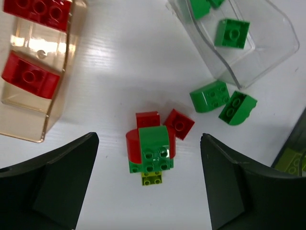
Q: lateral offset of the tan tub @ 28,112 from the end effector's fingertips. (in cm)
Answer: 15.9 centimeters left.
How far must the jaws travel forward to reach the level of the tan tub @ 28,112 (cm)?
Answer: 7.7 centimeters.
